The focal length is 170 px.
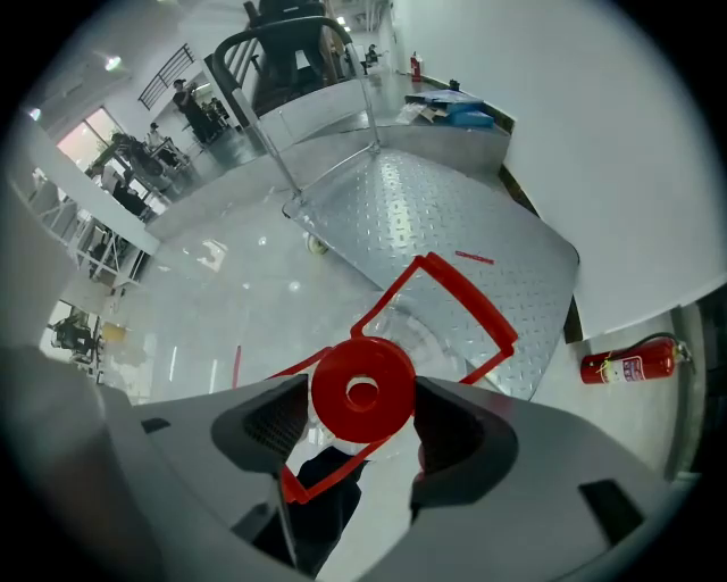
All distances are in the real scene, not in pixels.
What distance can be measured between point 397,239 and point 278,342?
596 mm

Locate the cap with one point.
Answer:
(362, 390)

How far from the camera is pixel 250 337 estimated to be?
2.232 ft

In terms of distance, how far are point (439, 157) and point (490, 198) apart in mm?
492

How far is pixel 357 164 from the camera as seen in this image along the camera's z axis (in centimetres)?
69.8

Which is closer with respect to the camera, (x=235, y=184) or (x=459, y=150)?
(x=459, y=150)

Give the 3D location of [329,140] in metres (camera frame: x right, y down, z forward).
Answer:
(-0.178, -0.824, 0.745)

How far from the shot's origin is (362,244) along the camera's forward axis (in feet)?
1.741

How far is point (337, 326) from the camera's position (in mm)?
630

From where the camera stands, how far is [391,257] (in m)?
0.495

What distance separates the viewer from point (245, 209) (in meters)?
1.045

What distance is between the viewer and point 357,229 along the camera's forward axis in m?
0.556

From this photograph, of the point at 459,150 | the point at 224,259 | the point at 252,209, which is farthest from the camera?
the point at 252,209

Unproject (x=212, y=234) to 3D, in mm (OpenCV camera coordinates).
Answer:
(-1143, -442, 1032)

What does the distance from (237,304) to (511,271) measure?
1.125 m

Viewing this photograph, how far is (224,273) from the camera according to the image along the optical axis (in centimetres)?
85.4

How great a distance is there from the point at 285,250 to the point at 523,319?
977mm

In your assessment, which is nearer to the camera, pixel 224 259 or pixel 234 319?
pixel 234 319
